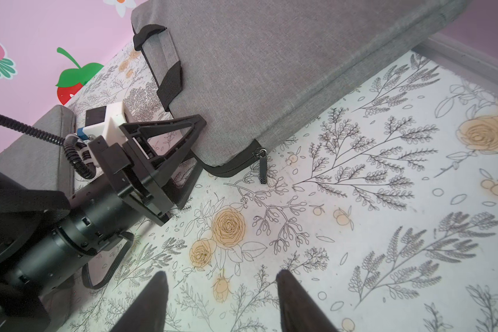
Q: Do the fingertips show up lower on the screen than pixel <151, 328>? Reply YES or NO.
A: NO
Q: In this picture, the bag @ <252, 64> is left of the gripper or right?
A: right
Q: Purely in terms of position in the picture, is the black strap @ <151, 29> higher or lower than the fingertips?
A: higher
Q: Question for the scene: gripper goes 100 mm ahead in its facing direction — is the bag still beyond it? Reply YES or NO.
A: YES
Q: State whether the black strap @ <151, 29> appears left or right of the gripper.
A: left
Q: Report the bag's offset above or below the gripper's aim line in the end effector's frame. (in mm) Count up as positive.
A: 92
